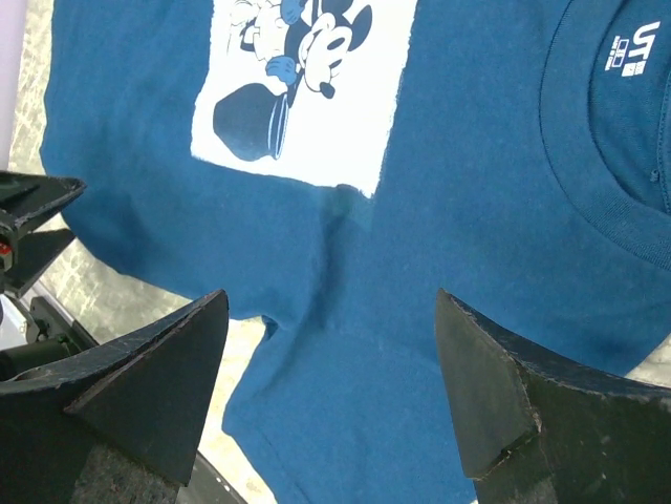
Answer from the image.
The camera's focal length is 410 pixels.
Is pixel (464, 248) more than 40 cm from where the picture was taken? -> nope
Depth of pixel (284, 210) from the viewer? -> 30.2 cm
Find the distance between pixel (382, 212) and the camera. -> 26.2 cm
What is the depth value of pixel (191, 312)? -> 11.8 cm
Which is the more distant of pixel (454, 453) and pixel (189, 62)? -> pixel (189, 62)
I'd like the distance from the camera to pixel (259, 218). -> 31.6 cm
